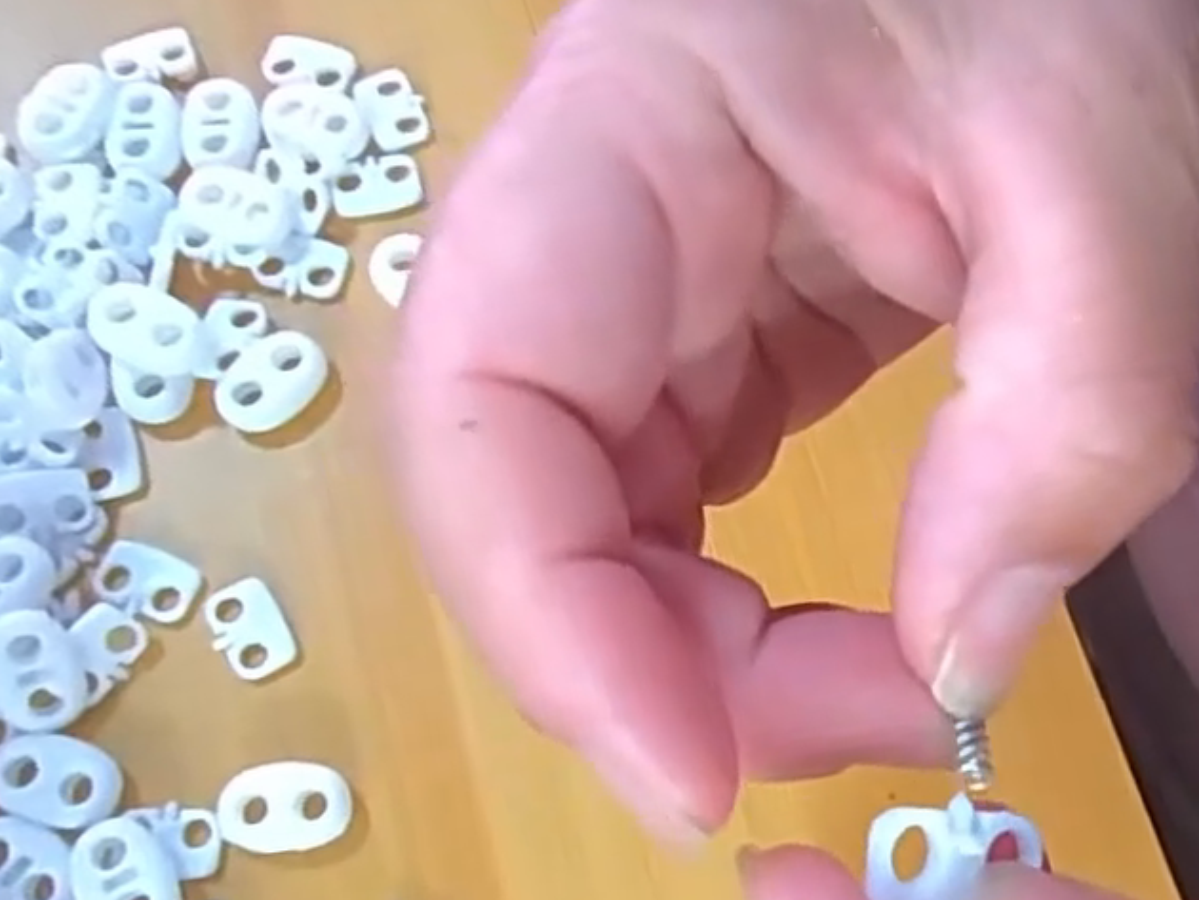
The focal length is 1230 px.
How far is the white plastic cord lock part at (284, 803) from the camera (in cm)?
21.7
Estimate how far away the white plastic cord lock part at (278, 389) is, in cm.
24.0
